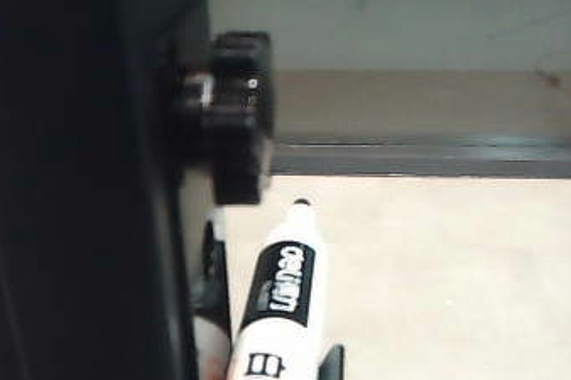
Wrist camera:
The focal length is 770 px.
If the camera moved only as far as the black knob-like bracket at 220,105 is away, would it still fall short of the pen at 279,298?
yes
Someone says the pen at 279,298 is nearer to the camera than the black knob-like bracket at 220,105. Are they right?
no
